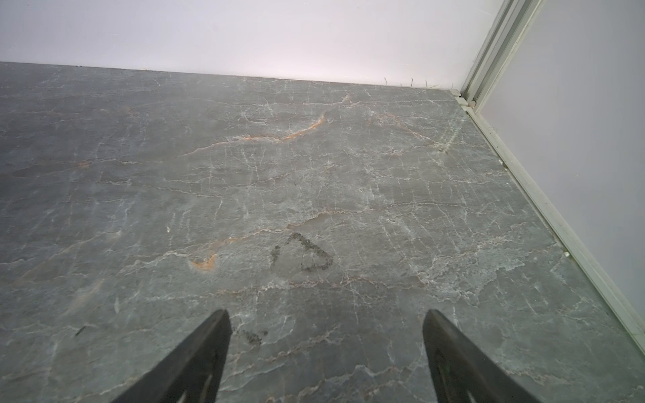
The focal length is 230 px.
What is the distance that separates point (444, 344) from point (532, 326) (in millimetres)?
142

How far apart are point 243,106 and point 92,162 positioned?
0.563 ft

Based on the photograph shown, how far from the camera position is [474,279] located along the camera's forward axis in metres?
0.18

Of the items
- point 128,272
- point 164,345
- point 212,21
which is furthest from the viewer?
point 212,21

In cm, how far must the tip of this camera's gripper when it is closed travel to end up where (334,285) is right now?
7.9

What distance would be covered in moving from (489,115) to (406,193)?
28.3 cm

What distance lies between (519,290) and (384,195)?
0.418ft

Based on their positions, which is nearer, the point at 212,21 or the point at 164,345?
the point at 164,345

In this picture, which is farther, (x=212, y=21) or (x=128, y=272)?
(x=212, y=21)

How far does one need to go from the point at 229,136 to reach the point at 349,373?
0.826 ft

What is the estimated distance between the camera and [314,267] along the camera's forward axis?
0.588 ft

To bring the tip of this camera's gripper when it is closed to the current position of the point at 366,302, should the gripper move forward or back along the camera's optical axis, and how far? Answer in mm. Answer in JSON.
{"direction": "forward", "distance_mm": 71}

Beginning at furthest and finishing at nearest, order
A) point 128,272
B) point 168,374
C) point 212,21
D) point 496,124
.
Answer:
point 496,124 → point 212,21 → point 128,272 → point 168,374

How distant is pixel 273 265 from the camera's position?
178 millimetres

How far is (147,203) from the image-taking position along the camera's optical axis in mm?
206

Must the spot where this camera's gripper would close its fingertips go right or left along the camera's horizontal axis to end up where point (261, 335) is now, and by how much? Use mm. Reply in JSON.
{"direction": "left", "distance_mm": 41}

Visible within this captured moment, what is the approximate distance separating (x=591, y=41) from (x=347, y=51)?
0.29 m

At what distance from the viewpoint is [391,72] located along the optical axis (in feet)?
1.31

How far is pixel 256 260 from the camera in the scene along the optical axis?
18.0cm

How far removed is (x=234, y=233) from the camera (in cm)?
19.3

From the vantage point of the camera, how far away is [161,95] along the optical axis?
31.9 centimetres

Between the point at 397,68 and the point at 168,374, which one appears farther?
the point at 397,68

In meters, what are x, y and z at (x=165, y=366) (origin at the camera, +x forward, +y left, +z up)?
(0.064, 0.045, -0.046)

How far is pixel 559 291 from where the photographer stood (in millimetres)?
180

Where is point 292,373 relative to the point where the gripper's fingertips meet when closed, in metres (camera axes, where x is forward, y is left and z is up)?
(0.043, 0.019, -0.052)

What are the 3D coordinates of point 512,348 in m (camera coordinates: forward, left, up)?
(0.153, -0.126, -0.099)

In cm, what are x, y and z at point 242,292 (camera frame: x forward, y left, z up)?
(16.4, 6.1, -6.7)
